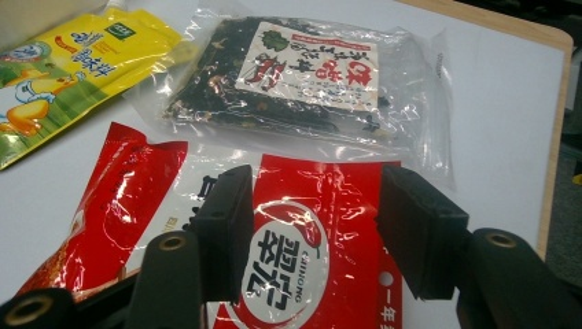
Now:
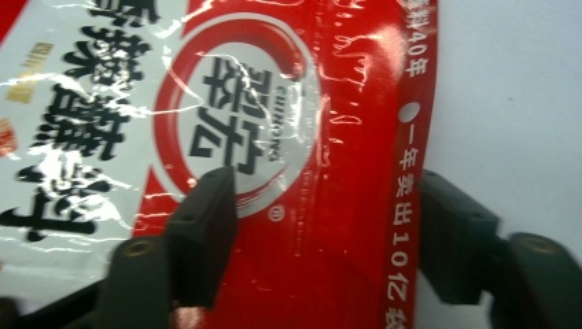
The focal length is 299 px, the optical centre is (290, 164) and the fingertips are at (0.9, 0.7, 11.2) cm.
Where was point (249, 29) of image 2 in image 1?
[288, 212]
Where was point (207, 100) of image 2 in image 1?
[259, 257]
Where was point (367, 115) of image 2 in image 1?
[358, 275]
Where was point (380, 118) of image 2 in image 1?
[366, 277]
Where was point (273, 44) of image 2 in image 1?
[302, 224]
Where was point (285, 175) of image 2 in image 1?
[304, 313]
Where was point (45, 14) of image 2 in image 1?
[174, 197]
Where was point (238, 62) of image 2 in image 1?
[279, 234]
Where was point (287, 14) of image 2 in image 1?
[312, 204]
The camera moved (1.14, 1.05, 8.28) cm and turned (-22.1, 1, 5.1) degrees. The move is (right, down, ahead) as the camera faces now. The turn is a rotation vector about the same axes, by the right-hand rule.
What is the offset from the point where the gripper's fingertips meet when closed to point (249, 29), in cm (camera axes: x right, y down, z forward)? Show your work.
Match in image 1: (288, 212)
Lens distortion: small
Corrected for the turn = (288, 212) rotated by (22.1, -1, -5.1) degrees = (282, 95)
Shift in y = 95 - 29 = 66 px
Pixels from centre = 95 - 164 = -69 px
Depth = (focal length * move down - pixels from centre * move ahead) / shift = (299 * 1.05 - (-69) * 8.28) / 66 = (313.95 - (-571.32)) / 66 = 885.27 / 66 = 13.4 cm
Right of the camera = (x - centre x) * depth / focal length = (249 - 290) * 13.4 / 299 = -1.8 cm
Down from the camera = (y - centre y) * depth / focal length = (29 - 164) * 13.4 / 299 = -6.1 cm
Offset = (right, down, depth) - fingertips = (-1.8, -6.1, 13.4) - (0.9, 0.7, 11.2) = (-2.7, -6.8, 2.2) cm
Would closing now pinch that exact spot? no
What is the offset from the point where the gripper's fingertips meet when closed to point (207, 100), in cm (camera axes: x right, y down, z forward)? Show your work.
Match in image 1: (259, 257)
Lens distortion: small
Corrected for the turn = (259, 257) rotated by (22.1, -1, -5.1) degrees = (258, 141)
Shift in x = 258 - 207 = 51 px
Pixels from centre = 258 - 290 = -32 px
Depth = (focal length * move right - pixels from centre * move ahead) / shift = (299 * 1.14 - (-32) * 8.28) / 51 = (340.86 - (-264.96)) / 51 = 605.82 / 51 = 11.9 cm
Right of the camera = (x - centre x) * depth / focal length = (207 - 290) * 11.9 / 299 = -3.3 cm
Down from the camera = (y - centre y) * depth / focal length = (100 - 164) * 11.9 / 299 = -2.5 cm
Offset = (right, down, depth) - fingertips = (-3.3, -2.5, 11.9) - (0.9, 0.7, 11.2) = (-4.2, -3.2, 0.7) cm
Would closing now pinch that exact spot? no
